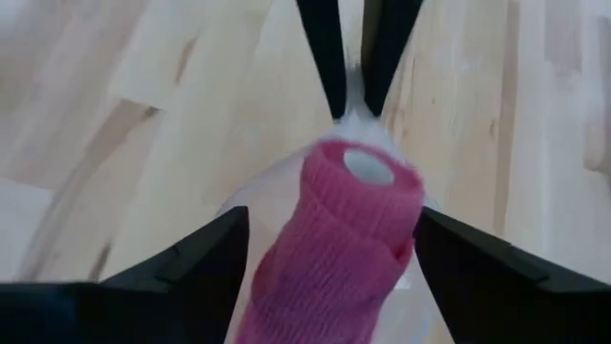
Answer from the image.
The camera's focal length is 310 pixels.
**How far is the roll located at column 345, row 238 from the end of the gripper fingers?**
About 26 millimeters.

